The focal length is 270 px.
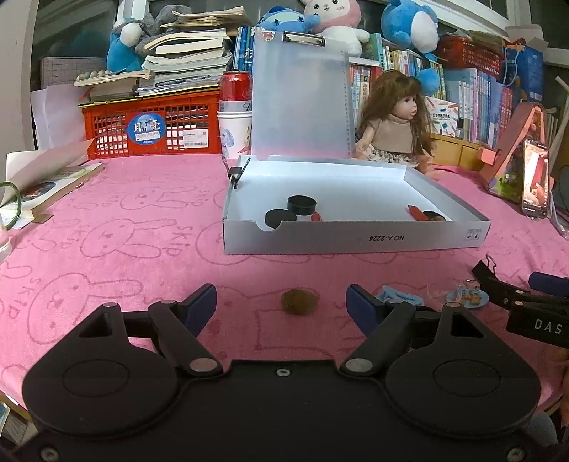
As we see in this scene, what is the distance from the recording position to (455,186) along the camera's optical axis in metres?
0.49

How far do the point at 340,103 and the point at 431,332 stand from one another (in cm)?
55.4

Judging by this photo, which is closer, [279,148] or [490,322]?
[490,322]

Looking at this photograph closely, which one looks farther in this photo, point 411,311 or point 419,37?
point 419,37

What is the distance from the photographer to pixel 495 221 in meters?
0.34

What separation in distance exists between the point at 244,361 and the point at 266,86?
0.55 m

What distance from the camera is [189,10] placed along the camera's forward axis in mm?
527

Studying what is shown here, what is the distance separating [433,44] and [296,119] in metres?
0.51

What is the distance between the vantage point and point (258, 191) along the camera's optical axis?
1.182 feet

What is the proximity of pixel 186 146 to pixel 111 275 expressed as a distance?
1.456ft

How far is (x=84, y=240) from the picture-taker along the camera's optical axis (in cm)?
22.7

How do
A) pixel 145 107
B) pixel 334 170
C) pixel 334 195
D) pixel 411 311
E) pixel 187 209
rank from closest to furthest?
pixel 411 311 < pixel 187 209 < pixel 334 195 < pixel 334 170 < pixel 145 107

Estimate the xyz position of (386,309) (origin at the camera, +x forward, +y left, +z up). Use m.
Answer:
(0.097, -0.041, -0.034)

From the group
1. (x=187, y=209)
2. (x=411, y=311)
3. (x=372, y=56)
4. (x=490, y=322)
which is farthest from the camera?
(x=372, y=56)

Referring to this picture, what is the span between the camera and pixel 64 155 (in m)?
0.36

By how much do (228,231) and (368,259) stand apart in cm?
12.8

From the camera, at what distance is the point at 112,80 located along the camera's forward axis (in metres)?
0.44

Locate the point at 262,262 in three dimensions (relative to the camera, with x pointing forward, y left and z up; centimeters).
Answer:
(22.4, 1.7, -3.3)

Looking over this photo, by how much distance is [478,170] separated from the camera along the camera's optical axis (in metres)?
0.60

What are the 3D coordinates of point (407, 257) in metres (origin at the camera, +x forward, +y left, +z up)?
(0.239, -0.123, -0.033)

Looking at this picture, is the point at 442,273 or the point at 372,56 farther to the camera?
the point at 372,56

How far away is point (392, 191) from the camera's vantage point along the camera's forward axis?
1.291ft

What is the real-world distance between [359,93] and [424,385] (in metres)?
0.63
